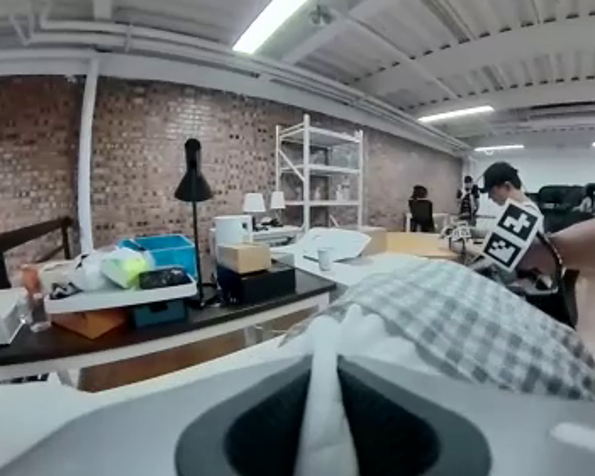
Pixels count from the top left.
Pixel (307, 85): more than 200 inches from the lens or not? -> no
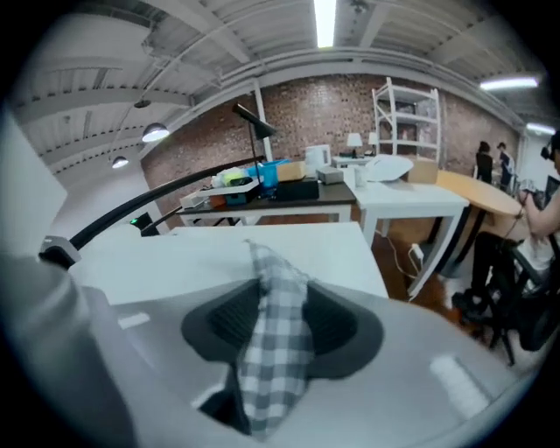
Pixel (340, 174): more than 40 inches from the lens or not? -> no
